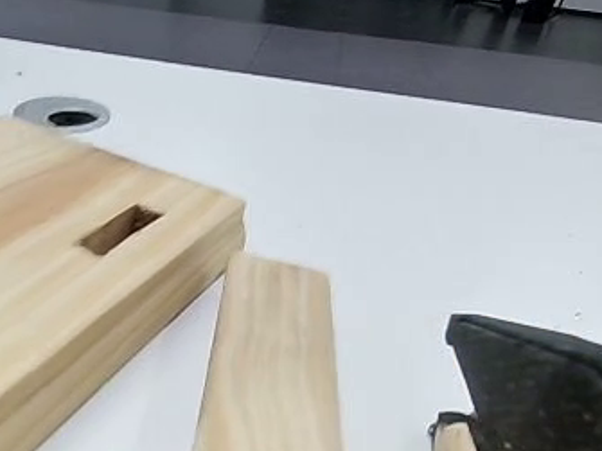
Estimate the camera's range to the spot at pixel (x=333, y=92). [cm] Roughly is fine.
42 cm
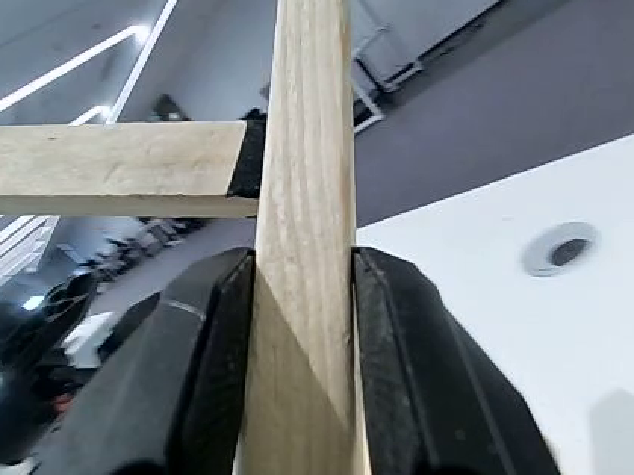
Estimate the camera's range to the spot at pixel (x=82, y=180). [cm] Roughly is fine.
13 cm
